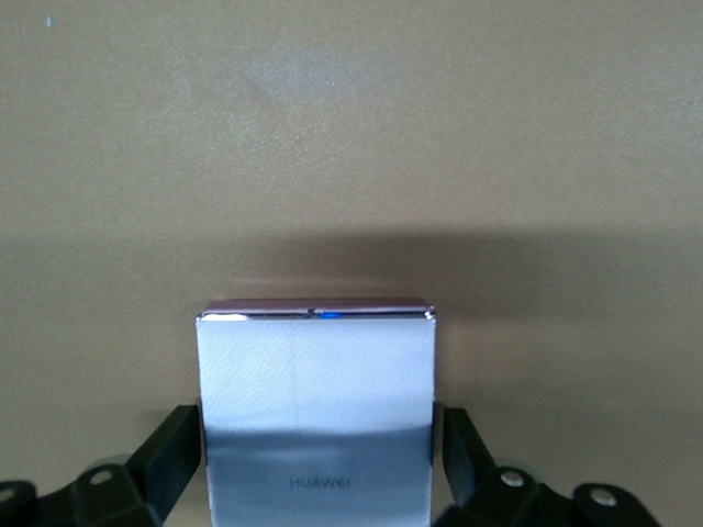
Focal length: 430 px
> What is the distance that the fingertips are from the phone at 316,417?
3.5cm, roughly.
